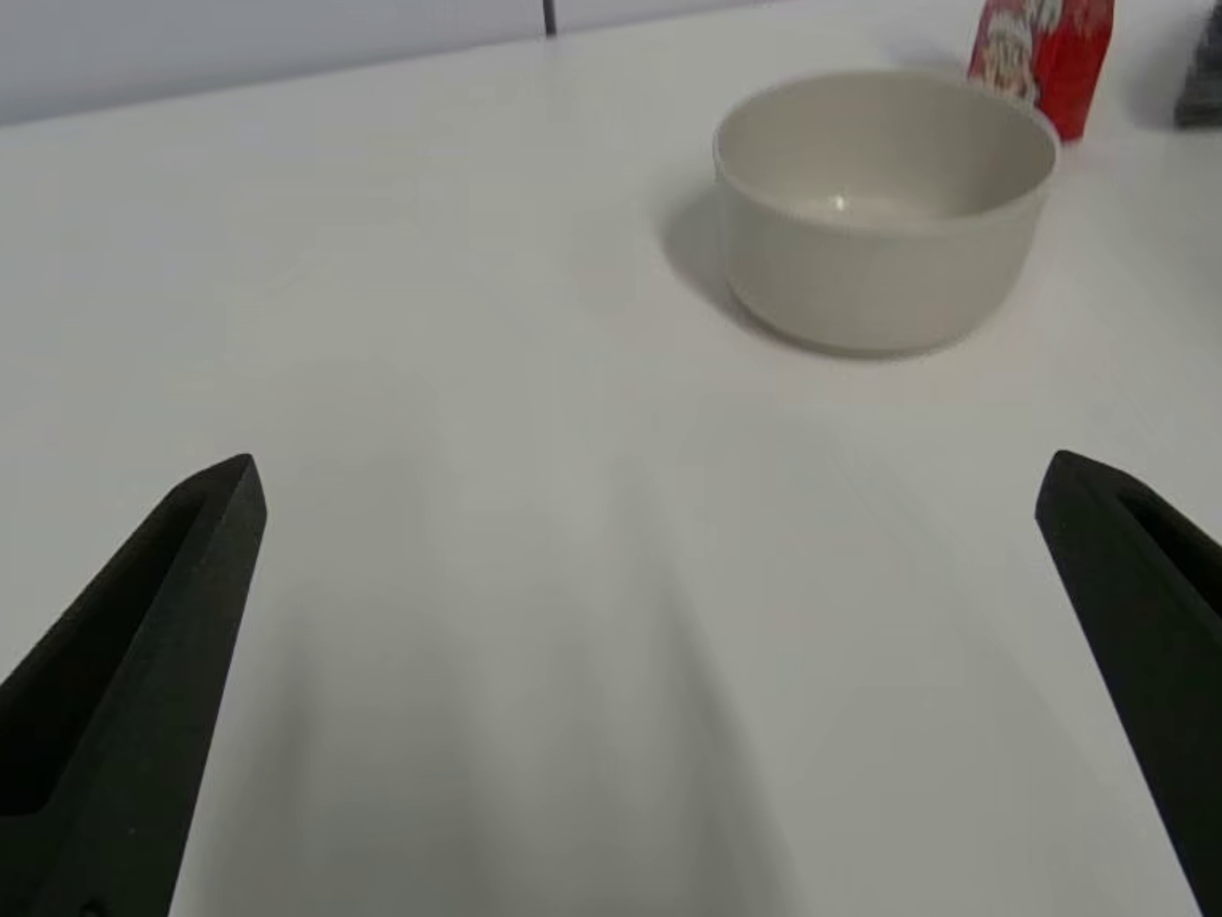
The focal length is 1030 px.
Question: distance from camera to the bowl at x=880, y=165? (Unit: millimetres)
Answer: 403

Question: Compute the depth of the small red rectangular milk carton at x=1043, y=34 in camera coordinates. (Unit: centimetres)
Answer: 41.3

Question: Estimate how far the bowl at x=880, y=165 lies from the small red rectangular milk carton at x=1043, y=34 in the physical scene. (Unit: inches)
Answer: 3.6

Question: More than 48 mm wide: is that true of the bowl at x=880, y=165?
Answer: Yep.

